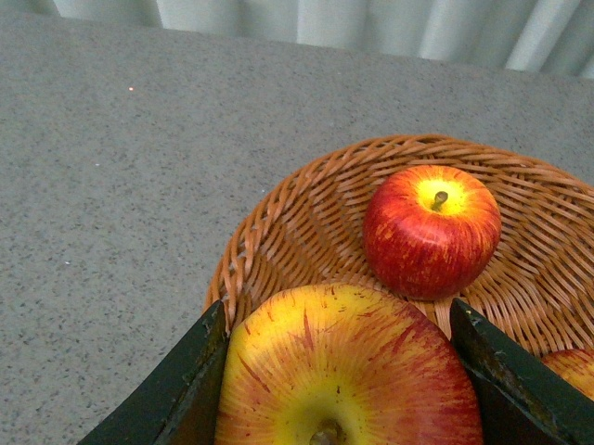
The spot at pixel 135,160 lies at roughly 0.313 metres from the camera.
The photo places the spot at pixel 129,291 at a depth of 0.240 metres.
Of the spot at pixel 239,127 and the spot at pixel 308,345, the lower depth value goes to the spot at pixel 308,345.
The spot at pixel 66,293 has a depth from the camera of 0.239 metres.
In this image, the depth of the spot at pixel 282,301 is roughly 0.088 metres.
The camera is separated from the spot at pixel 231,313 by 0.165 metres.
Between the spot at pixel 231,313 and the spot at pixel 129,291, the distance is 0.110 metres.
